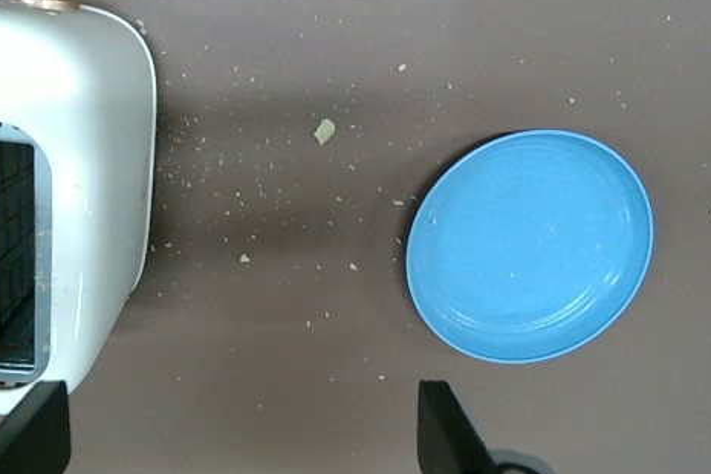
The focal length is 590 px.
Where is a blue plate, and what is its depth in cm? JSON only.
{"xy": [531, 242], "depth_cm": 48.3}
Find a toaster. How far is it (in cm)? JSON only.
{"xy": [35, 84], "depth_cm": 28.1}
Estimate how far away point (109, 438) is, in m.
0.522
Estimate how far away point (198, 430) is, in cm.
52.3
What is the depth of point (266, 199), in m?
0.470
